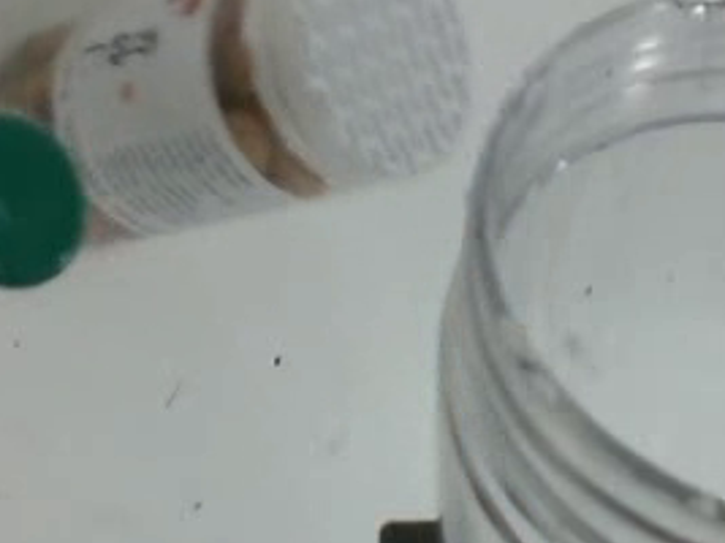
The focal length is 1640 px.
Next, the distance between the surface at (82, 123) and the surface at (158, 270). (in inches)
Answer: About 3.0 in.
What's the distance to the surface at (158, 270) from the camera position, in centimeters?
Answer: About 49.6 cm.
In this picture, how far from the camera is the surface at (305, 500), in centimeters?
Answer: About 52.7 cm.
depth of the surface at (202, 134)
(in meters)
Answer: About 0.406 m.
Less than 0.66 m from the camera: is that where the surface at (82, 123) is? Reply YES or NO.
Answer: YES.
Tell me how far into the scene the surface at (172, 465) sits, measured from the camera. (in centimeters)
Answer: About 48.9 cm.
